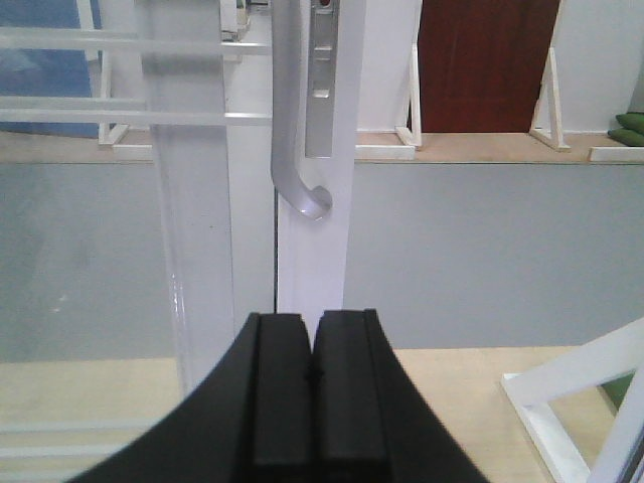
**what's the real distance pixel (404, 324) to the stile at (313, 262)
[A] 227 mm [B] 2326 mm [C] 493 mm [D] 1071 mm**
D

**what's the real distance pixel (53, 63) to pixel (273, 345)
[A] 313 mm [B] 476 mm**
B

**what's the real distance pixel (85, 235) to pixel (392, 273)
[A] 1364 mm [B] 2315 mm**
A

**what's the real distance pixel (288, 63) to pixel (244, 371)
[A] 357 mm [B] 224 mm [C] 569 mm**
A

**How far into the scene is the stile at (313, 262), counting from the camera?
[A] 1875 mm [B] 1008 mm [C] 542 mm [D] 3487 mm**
C

